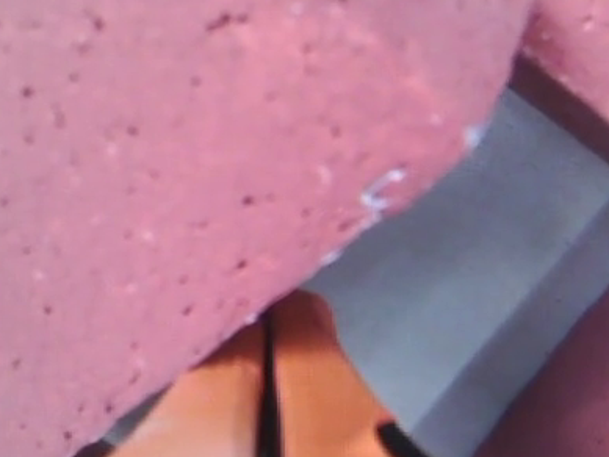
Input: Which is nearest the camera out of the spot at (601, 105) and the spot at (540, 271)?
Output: the spot at (601, 105)
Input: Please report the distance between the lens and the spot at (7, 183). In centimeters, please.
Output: roughly 8.9 cm
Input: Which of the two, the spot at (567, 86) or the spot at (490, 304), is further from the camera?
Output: the spot at (490, 304)
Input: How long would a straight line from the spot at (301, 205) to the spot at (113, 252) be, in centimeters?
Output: roughly 2.4 cm
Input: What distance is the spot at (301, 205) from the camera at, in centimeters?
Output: roughly 8.2 cm
